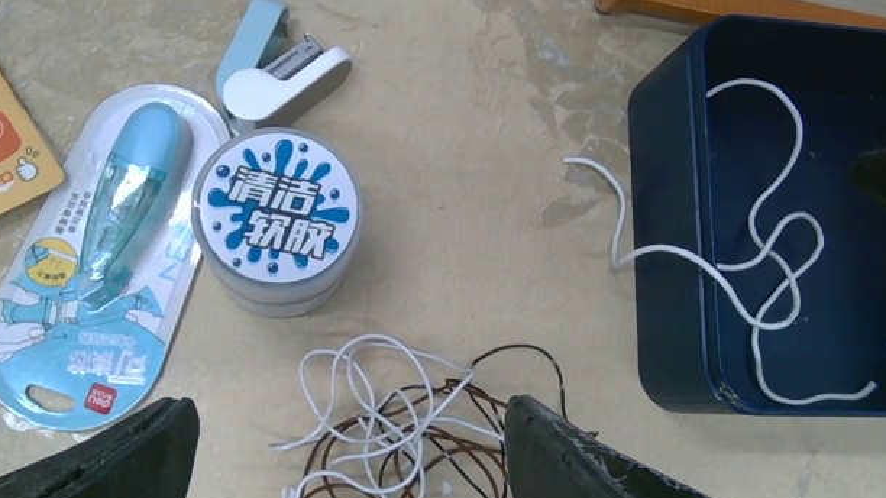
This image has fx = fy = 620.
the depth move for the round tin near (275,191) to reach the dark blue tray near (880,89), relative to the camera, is farther
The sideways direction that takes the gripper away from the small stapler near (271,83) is right.
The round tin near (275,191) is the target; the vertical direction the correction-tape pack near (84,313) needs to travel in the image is up.
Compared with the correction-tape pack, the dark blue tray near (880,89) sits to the right in the photo.
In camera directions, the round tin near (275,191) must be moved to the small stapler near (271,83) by 0.01 metres left, 0.06 metres up and 0.05 metres forward.
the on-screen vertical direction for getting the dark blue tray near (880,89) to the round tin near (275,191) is down
